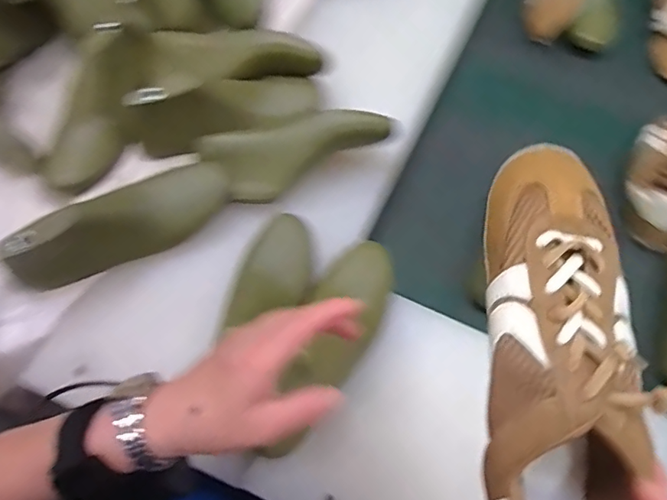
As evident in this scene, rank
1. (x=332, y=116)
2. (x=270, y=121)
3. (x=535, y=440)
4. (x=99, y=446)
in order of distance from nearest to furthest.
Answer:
(x=535, y=440)
(x=99, y=446)
(x=332, y=116)
(x=270, y=121)

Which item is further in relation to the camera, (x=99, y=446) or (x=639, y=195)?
(x=639, y=195)

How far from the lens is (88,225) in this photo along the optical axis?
1.692ft

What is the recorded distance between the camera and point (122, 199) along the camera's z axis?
51.9 cm

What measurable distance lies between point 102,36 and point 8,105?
15.6 cm

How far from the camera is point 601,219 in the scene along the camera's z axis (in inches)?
11.05

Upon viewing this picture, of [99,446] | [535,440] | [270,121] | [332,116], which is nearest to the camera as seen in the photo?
[535,440]

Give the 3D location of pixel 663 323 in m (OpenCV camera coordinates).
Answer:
(0.394, 0.088, 0.607)

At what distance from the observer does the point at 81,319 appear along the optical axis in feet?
1.72

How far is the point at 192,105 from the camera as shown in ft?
1.95

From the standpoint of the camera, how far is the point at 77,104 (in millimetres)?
578

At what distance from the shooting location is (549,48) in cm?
82.1

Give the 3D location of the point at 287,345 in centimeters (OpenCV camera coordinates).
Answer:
(-2.8, 5.8, 30.9)

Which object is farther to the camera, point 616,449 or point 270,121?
point 270,121

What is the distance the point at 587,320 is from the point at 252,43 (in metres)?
0.53

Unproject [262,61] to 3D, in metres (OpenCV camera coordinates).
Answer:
(-0.088, -0.234, 0.634)

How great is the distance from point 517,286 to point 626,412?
2.96 inches

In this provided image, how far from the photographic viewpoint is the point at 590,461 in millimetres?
287

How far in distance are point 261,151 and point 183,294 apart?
181 millimetres

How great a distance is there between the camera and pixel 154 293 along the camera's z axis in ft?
1.79

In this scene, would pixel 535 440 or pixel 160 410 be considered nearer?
pixel 535 440

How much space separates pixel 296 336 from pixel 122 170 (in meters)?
0.40

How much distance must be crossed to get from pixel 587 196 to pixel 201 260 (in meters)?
0.40
